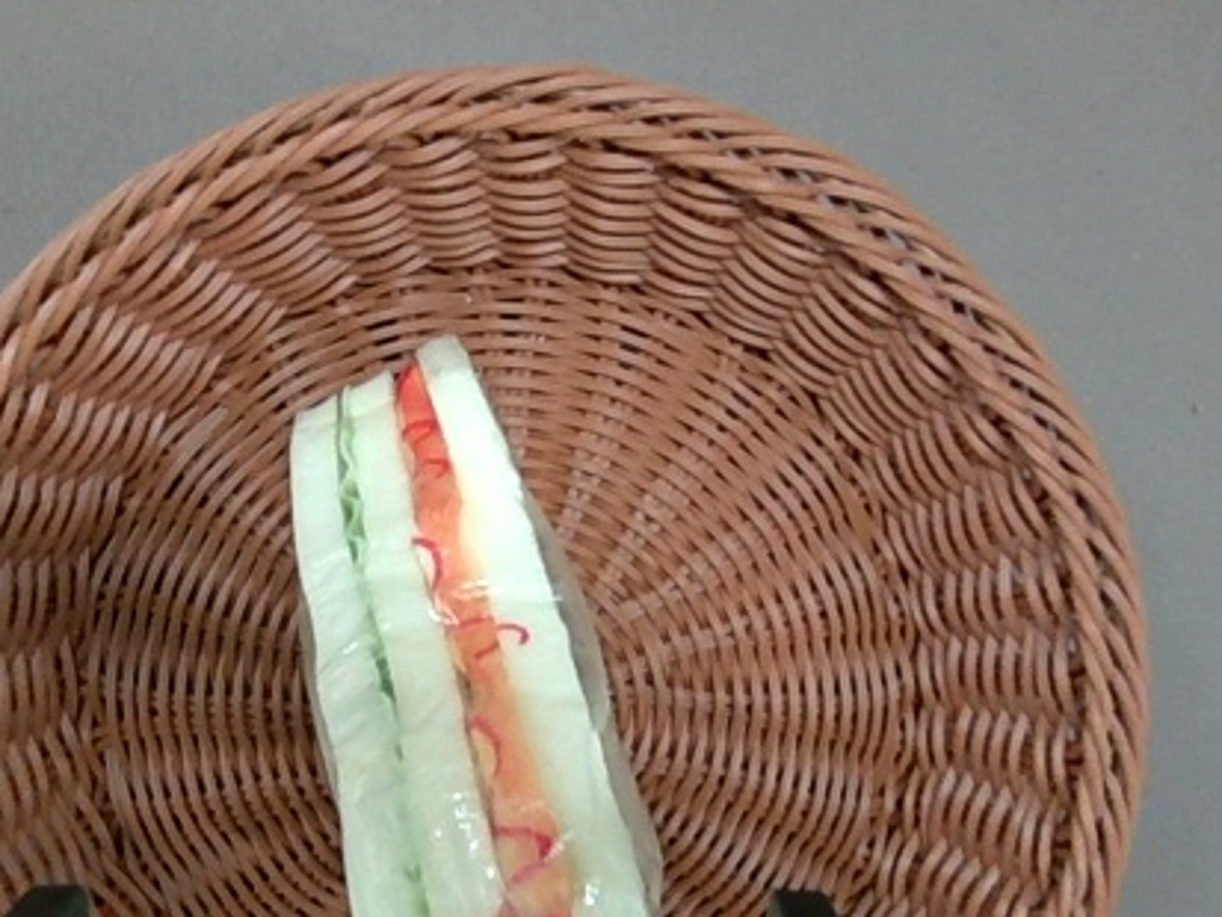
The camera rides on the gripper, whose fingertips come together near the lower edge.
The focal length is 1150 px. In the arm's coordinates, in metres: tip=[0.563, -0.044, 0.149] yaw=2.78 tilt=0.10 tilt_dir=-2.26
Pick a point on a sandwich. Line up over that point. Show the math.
Sandwich: at (451, 675)
Spot straight below the gripper: (444, 840)
Offset right in the image ≈ 0.002 m
Offset up in the image ≈ 0.024 m
Image right, in the arm's axes = (cos(yaw), sin(yaw)) = (cos(2.78), sin(2.78)) = (-0.935, 0.354)
Image up, in the arm's axes = (-sin(yaw), cos(yaw)) = (-0.354, -0.935)
Move = offset right × image right + offset up × image up = 0.002 × (-0.935, 0.354) + 0.024 × (-0.354, -0.935) = (-0.010, -0.022) m
New position = tip + move = (0.563, -0.044) + (-0.010, -0.022) = (0.553, -0.066) m
Length of the move = √((-0.010)² + (-0.022)²) = 0.024 m
Already lined up (within 0.02 m)? 0.024 ≥ 0.02, so no
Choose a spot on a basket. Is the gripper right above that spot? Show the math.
Basket: at (871, 560)
Spot straight below the gripper: (444, 840)
Offset right in the image ≈ 0.109 m
Offset up in the image ≈ 0.037 m
Image right, in the arm's axes = (cos(yaw), sin(yaw)) = (cos(2.78), sin(2.78)) = (-0.935, 0.354)
Image up, in the arm's axes = (-sin(yaw), cos(yaw)) = (-0.354, -0.935)
Move = offset right × image right + offset up × image up = 0.109 × (-0.935, 0.354) + 0.037 × (-0.354, -0.935) = (-0.115, 0.004) m
New position = tip + move = (0.563, -0.044) + (-0.115, 0.004) = (0.448, -0.040) m
Length of the move = √((-0.115)² + 0.004²) = 0.115 m
Lined up (within 0.02 m)? 0.115 ≥ 0.02, so no
